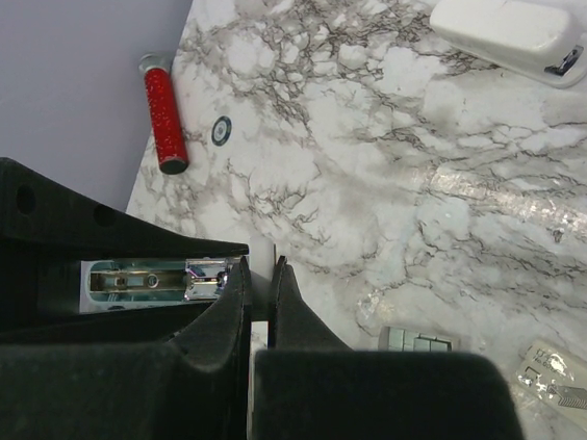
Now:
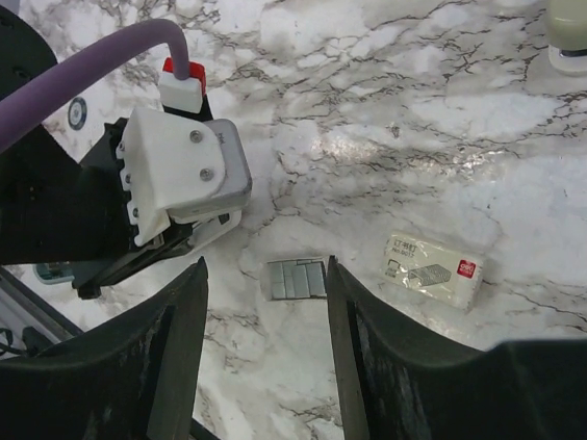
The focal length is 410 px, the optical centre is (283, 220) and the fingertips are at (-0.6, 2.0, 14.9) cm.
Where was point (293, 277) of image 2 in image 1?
[414, 348]
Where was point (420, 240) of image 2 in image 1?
[566, 356]
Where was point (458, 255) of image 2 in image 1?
out of view
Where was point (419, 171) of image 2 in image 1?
[578, 283]
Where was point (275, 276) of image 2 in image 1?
[393, 340]
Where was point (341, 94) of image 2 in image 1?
[502, 182]
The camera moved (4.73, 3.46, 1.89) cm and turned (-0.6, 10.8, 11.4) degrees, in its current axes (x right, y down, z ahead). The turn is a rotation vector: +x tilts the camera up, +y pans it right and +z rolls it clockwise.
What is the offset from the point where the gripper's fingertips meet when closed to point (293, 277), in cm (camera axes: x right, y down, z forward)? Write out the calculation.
In image 1: (414, 348)
Lens distortion: small
Corrected for the turn = (414, 348) rotated by (0.6, -10.8, -11.4) degrees = (354, 318)
Parallax in x = 354 - 293 = 61 px
Pixels from centre = 354 - 283 = 71 px
Depth = (focal length · move right - pixels from centre · move ahead) / parallax = (410 · 4.73 - 71 · 1.89) / 61 = (1939.3 - 134.19) / 61 = 1805.11 / 61 = 29.6 cm
Right of the camera = (x - centre x) · depth / focal length = (293 - 283) · 29.6 / 410 = 0.7 cm
Down from the camera = (y - centre y) · depth / focal length = (277 - 220) · 29.6 / 410 = 4.1 cm
Offset = (right, down, depth) - fingertips = (0.7, 4.1, 29.6) - (-0.6, 2.0, 14.9) = (1.3, 2.1, 14.7) cm
If I closed now, would that point be between the fingertips? no
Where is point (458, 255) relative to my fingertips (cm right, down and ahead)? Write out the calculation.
In image 1: out of view, so can't triangulate
Depth ≈ 22.1 cm
Right of the camera = (x - centre x) · depth / focal length = (458 - 283) · 22.1 / 410 = 9.4 cm
Down from the camera = (y - centre y) · depth / focal length = (255 - 220) · 22.1 / 410 = 1.9 cm
Offset = (right, down, depth) - fingertips = (9.4, 1.9, 22.1) - (-0.6, 2.0, 14.9) = (10.0, -0.1, 7.2) cm
If I closed now, would that point be between the fingertips? no
